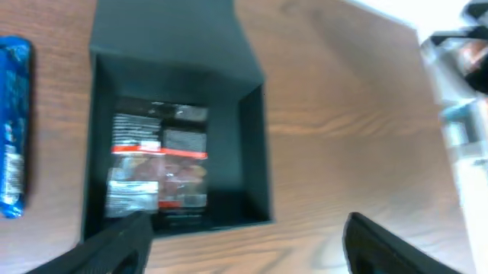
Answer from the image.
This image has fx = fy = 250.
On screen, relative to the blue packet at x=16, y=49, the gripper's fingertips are lower.
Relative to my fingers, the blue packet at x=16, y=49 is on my left.
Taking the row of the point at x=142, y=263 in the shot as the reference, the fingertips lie above it.
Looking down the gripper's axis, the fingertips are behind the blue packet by 8 inches.
